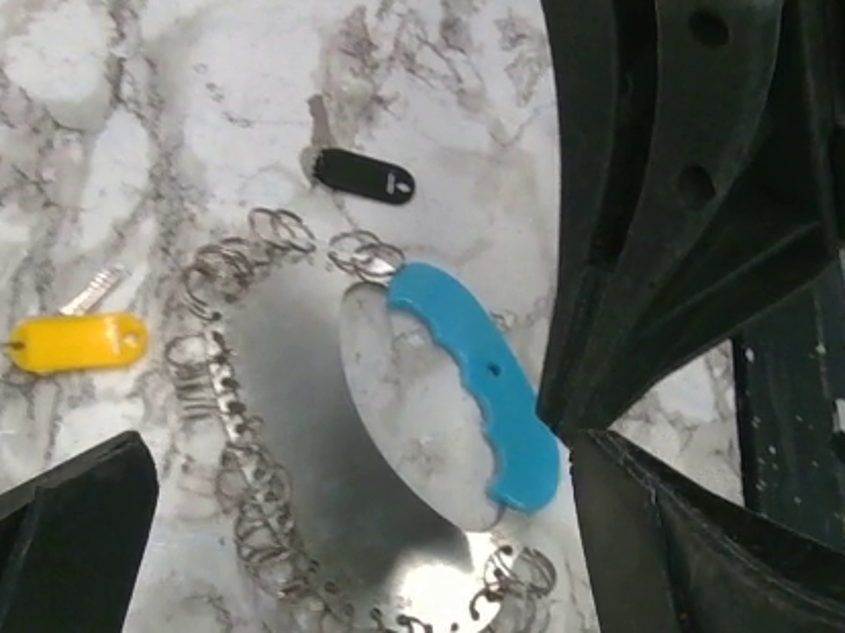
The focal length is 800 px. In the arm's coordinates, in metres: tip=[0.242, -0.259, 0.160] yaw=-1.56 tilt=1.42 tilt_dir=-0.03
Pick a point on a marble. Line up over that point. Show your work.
Marble: at (37, 74)
Spot straight below the gripper: (283, 620)
Error right in the image: about -0.125 m
Error up in the image: about 0.225 m
Image right, in the arm's axes = (cos(yaw), sin(yaw)) = (cos(-1.56), sin(-1.56)) = (0.011, -1.000)
Image up, in the arm's axes = (-sin(yaw), cos(yaw)) = (1.000, 0.011)
Move = error right * image right + error up * image up = -0.125 * (0.011, -1.000) + 0.225 * (1.000, 0.011) = (0.224, 0.127) m
Target = tip + move = (0.242, -0.259) + (0.224, 0.127) = (0.466, -0.132) m
Distance to move = sqrt(0.224^2 + 0.127^2) = 0.257 m
Lined up before moving (within 0.02 m)? 0.257 >= 0.02, so no
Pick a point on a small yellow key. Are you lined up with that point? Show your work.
Small yellow key: at (52, 344)
Spot straight below the gripper: (283, 620)
Error right in the image: about -0.091 m
Error up in the image: about 0.091 m
Image right, in the arm's axes = (cos(yaw), sin(yaw)) = (cos(-1.56), sin(-1.56)) = (0.011, -1.000)
Image up, in the arm's axes = (-sin(yaw), cos(yaw)) = (1.000, 0.011)
Move = error right * image right + error up * image up = -0.091 * (0.011, -1.000) + 0.091 * (1.000, 0.011) = (0.090, 0.092) m
Target = tip + move = (0.242, -0.259) + (0.090, 0.092) = (0.332, -0.167) m
Distance to move = sqrt(0.090^2 + 0.092^2) = 0.129 m
Lined up (within 0.02 m)? 0.129 >= 0.02, so no
